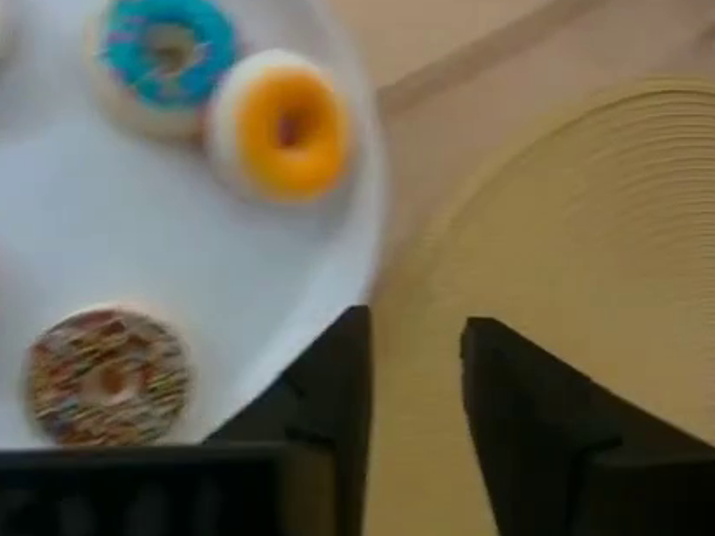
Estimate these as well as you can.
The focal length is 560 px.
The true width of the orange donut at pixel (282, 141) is 2 in.
